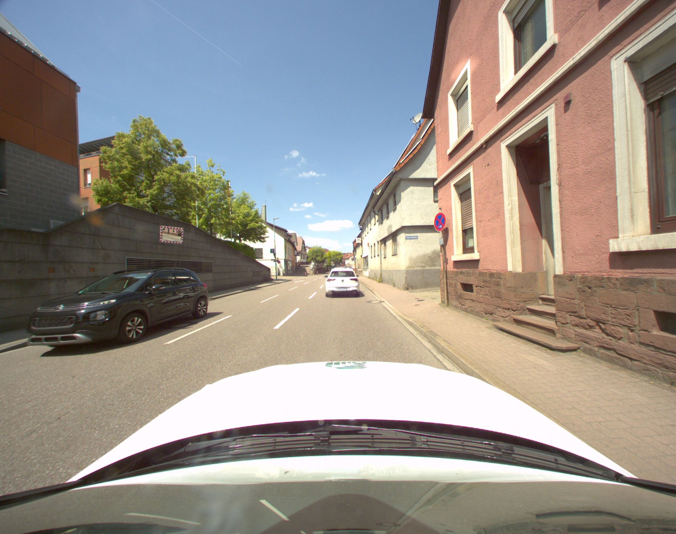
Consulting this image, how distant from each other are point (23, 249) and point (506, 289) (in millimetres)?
12571

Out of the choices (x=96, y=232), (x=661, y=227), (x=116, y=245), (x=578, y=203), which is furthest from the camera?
(x=116, y=245)

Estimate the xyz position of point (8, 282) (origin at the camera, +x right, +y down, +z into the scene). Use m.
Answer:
(-9.02, 0.45, 6.82)

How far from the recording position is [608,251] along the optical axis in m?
3.12

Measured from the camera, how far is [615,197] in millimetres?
3068

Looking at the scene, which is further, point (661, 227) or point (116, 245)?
point (116, 245)

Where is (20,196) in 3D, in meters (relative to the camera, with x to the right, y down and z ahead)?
(-11.16, -2.37, 8.76)

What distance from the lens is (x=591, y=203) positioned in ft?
11.1

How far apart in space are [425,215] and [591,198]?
10.0 metres

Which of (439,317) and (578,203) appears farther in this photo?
(439,317)

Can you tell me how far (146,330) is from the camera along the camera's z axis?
5911 millimetres

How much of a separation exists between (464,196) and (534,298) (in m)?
3.32

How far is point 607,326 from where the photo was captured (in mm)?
3208

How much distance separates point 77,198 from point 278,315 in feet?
34.2

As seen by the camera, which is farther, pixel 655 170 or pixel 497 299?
pixel 497 299

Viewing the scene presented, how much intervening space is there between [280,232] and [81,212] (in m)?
37.8

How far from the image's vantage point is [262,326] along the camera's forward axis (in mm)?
6655

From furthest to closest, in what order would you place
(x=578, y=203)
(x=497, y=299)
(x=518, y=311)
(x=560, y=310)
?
(x=497, y=299), (x=518, y=311), (x=560, y=310), (x=578, y=203)

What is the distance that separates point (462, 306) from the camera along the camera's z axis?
710 centimetres

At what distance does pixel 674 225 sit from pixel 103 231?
47.3 ft

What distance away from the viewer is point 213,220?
73.9ft

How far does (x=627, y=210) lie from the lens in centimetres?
300

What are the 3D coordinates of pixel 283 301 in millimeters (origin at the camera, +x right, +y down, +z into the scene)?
(-2650, 1584, 11270)
